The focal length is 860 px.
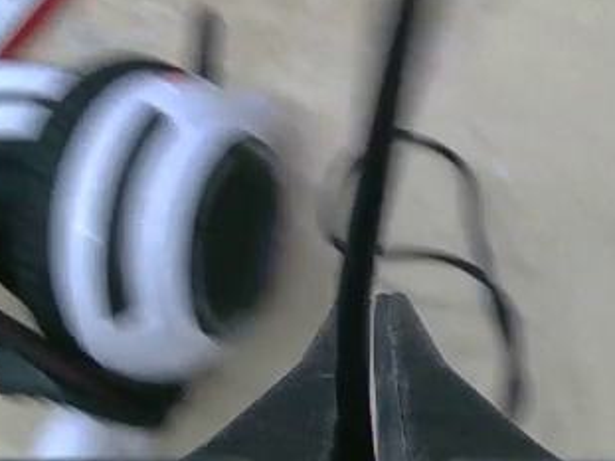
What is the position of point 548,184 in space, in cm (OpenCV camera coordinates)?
(9.0, -1.7, 31.3)

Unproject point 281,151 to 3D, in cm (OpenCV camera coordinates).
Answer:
(-1.0, -3.2, 34.7)

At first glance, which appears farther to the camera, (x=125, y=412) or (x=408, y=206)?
(x=408, y=206)

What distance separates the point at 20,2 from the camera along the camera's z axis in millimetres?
387

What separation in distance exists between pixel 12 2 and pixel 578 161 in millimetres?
253

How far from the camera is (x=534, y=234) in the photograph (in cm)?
30.8

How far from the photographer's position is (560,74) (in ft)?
1.07

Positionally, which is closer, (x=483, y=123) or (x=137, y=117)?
(x=137, y=117)

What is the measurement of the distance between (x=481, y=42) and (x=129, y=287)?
176mm

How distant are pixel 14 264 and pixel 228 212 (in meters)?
0.06

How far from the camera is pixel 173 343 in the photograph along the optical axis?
260 millimetres

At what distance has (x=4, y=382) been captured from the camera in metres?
0.26

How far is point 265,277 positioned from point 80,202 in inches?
2.99

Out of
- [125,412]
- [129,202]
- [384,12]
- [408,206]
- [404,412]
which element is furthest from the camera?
[384,12]

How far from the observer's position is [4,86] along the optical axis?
27.4 centimetres

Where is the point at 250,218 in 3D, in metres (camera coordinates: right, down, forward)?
(-0.018, -0.004, 0.280)

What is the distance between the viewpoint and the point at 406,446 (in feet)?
0.27

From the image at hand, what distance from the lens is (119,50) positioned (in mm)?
384

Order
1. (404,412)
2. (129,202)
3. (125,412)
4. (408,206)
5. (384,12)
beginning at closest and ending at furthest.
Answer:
(404,412) < (129,202) < (125,412) < (408,206) < (384,12)

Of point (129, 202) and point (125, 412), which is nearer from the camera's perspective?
point (129, 202)

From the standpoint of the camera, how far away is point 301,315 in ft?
1.05

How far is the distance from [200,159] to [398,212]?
9.7 cm

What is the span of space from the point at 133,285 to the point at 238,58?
14.9 centimetres
